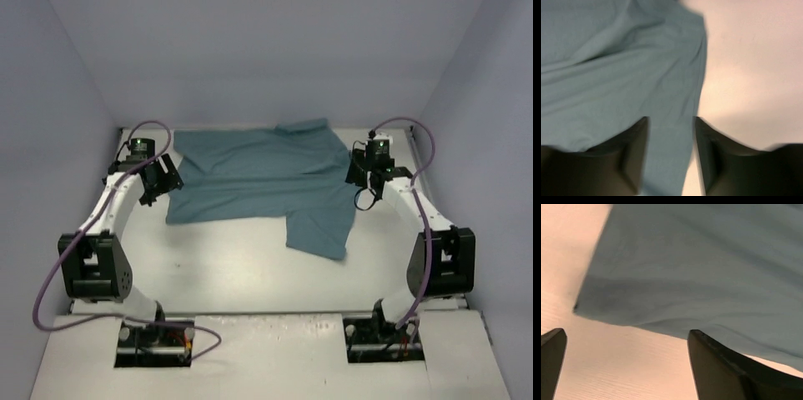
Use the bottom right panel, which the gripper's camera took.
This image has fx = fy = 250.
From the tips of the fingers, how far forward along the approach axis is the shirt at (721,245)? around 0.140 metres
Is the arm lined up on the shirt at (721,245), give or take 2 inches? no
